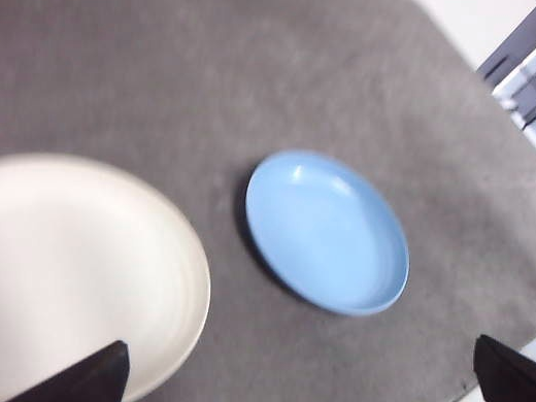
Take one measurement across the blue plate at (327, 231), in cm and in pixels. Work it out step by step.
True size ~ 19.6 cm
Edges: (250, 178), (403, 290)
Size in pixels = sqrt((403 - 250)**2 + (290 - 178)**2) = 190 px
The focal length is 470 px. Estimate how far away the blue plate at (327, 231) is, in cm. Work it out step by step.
Depth = focal length * true size / size in pixels = 470 * 19.6 / 190 = 48.5 cm
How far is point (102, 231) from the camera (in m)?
0.381
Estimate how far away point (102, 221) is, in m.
0.385
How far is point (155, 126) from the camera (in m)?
0.473
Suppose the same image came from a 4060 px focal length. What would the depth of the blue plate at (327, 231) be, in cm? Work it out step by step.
Depth = focal length * true size / size in pixels = 4060 * 19.6 / 190 = 418.8 cm
